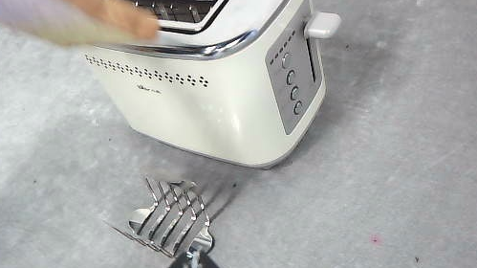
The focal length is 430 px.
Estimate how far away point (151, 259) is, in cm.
46.5
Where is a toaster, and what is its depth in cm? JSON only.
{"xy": [227, 87], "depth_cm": 37.4}
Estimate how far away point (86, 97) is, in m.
0.681
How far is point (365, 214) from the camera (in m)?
0.410
